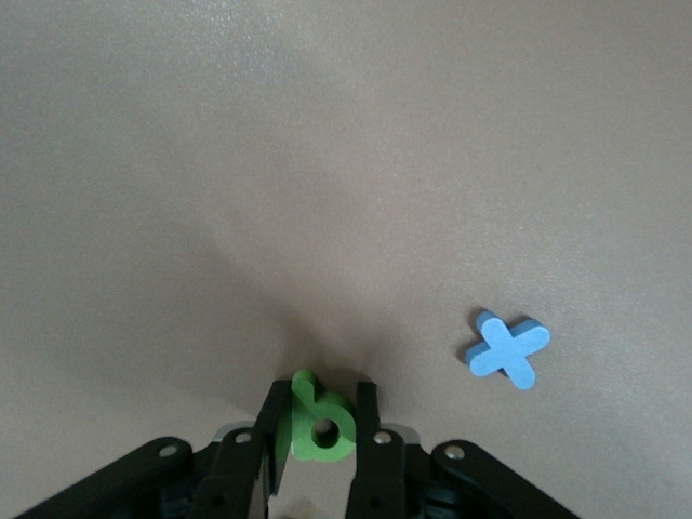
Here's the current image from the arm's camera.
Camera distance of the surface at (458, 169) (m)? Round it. roughly 0.14 m
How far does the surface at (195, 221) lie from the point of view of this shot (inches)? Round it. roughly 6 in
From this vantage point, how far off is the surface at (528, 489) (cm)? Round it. roughly 10 cm
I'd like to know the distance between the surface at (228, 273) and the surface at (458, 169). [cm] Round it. roughly 9 cm
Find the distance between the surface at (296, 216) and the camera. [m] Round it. roughly 0.14 m
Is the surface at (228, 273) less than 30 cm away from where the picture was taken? yes
